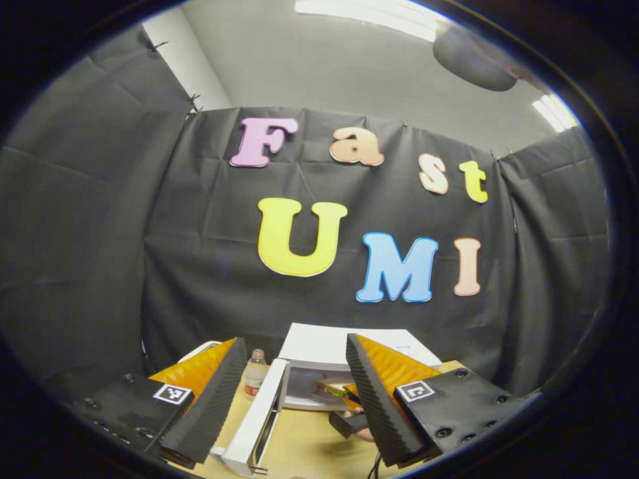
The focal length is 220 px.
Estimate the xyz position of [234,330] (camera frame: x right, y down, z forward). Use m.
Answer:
(-0.331, 0.415, 0.731)

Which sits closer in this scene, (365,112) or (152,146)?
(152,146)

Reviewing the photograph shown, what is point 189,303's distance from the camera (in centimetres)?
72.6

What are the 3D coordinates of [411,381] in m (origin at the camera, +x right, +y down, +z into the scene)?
(0.049, 0.080, 0.077)

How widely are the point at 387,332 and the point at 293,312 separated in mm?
370

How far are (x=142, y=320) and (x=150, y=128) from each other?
1.058 m

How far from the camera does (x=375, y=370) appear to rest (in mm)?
92

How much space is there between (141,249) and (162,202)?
25.9 cm

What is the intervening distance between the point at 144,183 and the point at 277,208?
0.610 metres

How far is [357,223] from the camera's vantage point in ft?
2.879

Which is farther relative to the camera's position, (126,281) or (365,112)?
(365,112)

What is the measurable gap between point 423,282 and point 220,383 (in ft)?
3.083

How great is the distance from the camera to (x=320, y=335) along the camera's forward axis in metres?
0.605

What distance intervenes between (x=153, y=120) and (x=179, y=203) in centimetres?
53.5

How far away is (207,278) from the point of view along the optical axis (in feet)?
2.466

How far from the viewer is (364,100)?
6.729ft

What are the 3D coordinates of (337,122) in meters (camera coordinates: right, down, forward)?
(0.114, -0.718, 0.996)

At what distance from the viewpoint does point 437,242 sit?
2.932 ft

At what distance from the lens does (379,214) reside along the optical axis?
0.892m

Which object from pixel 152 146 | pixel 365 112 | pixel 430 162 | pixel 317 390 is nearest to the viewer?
pixel 317 390

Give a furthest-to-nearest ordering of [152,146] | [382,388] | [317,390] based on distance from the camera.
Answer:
1. [152,146]
2. [317,390]
3. [382,388]

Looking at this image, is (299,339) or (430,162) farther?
(430,162)

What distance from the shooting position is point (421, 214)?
0.911m
